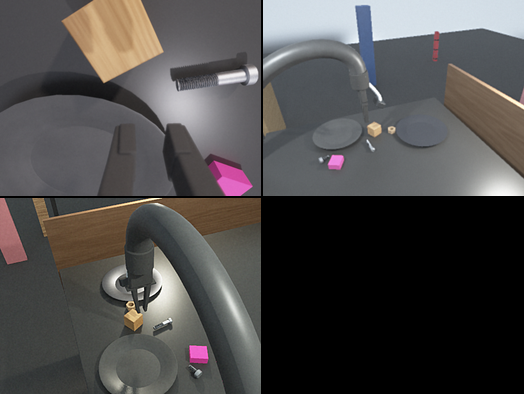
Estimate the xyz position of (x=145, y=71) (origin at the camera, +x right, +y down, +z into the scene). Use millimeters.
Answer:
(14, -24, 166)

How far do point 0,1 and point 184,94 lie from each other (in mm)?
173

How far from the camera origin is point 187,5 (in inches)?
5.46

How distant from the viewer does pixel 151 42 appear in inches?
4.26

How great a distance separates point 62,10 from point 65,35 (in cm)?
1.9

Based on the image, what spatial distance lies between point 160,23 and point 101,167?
18.0cm

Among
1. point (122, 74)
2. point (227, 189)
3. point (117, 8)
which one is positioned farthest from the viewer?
point (227, 189)

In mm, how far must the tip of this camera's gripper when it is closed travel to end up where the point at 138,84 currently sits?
95

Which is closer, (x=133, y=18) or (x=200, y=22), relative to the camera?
(x=133, y=18)

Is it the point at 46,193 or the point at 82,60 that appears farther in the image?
the point at 46,193

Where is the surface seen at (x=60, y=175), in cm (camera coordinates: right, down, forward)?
(-9.1, 10.0, 23.1)

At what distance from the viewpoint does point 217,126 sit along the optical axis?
0.663 feet

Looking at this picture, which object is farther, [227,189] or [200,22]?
[227,189]

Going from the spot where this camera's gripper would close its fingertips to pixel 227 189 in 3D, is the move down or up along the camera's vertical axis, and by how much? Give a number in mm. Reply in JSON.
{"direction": "down", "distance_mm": 97}

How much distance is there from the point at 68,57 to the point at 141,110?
0.287 feet

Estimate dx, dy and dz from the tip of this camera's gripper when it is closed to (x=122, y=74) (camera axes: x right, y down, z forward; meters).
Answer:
(-0.016, -0.041, 0.083)

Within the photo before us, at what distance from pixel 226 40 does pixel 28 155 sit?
241mm

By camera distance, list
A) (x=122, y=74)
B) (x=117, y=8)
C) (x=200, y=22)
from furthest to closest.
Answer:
(x=122, y=74) > (x=200, y=22) > (x=117, y=8)

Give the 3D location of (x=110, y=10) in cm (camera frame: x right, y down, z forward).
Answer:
(-1.1, -4.8, 9.9)

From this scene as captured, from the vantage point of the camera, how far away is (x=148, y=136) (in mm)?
186

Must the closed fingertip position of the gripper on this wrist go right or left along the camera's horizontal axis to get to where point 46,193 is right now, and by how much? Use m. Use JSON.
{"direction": "left", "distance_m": 0.124}

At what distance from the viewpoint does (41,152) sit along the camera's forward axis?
0.209 m

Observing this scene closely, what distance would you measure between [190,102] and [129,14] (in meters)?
0.117

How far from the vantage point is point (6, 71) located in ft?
0.530

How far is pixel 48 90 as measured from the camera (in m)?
0.173

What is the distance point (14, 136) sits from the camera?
0.185 meters

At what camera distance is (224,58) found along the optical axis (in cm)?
16.2
